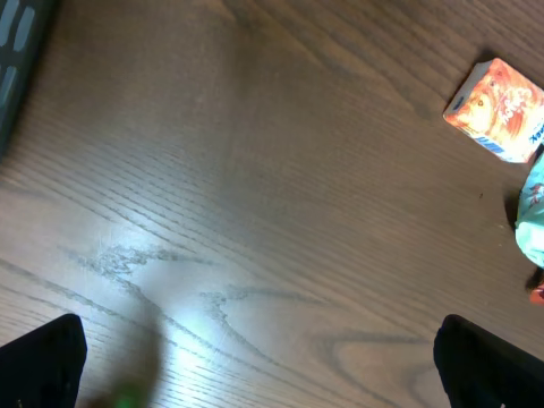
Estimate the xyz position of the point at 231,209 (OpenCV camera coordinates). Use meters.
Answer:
(-0.033, 0.004, 0.301)

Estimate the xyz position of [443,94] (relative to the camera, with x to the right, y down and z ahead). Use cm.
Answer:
(14.1, -9.0, 30.7)

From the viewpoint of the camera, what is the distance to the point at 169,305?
31.1cm

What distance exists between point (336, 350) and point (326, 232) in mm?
117

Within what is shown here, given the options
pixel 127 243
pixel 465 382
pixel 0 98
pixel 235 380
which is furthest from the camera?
pixel 235 380

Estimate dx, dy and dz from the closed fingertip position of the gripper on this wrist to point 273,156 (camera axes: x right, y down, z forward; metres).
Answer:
(0.005, -0.072, 0.202)

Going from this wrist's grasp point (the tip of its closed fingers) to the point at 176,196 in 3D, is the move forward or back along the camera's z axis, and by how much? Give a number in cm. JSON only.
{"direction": "forward", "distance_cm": 19.6}

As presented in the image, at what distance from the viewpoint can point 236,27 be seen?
0.27 meters

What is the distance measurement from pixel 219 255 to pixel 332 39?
0.637 feet

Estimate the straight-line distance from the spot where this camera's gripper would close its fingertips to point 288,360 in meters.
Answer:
0.27

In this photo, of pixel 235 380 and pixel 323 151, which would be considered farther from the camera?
pixel 235 380

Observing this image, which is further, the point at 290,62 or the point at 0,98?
the point at 290,62

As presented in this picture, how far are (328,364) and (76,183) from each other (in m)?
0.27

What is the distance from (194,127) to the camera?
0.28 metres

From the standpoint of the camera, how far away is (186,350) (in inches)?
12.70

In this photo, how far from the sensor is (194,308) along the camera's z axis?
0.32 m

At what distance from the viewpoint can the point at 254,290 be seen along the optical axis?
0.32 metres

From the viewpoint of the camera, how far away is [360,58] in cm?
29.0

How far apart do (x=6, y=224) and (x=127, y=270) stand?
0.10 meters

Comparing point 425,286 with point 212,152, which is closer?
point 212,152

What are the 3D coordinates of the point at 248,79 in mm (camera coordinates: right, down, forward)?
(-18, -95, 281)

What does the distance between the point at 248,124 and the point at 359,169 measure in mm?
100

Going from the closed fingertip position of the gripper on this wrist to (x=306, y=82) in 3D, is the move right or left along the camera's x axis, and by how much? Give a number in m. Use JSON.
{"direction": "right", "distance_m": 0.031}

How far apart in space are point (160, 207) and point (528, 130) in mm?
295

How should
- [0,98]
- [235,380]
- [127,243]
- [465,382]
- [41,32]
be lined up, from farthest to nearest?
1. [235,380]
2. [127,243]
3. [41,32]
4. [0,98]
5. [465,382]

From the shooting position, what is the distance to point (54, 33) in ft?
0.83

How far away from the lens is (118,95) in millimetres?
268
